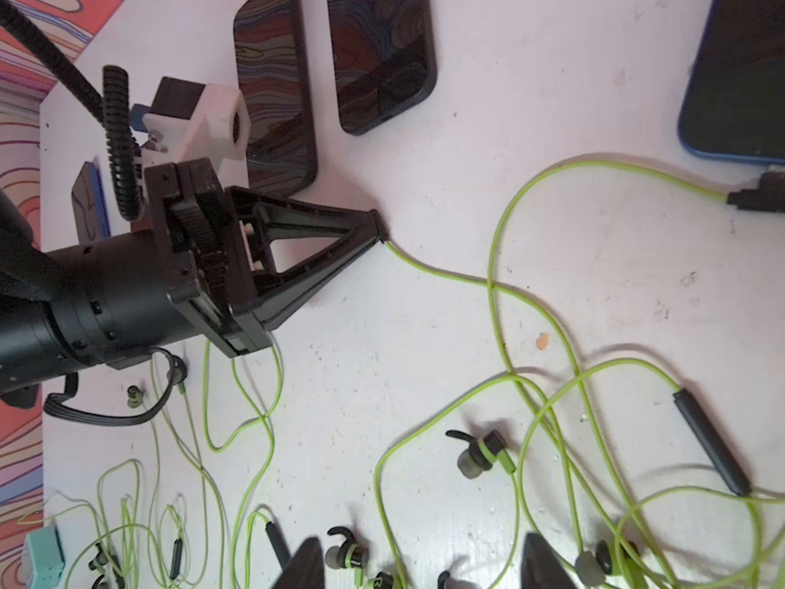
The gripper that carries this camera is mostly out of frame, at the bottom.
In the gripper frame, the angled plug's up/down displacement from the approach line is 4.9 cm up.
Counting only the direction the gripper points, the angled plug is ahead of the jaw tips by 9.4 cm.
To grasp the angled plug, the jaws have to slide right.
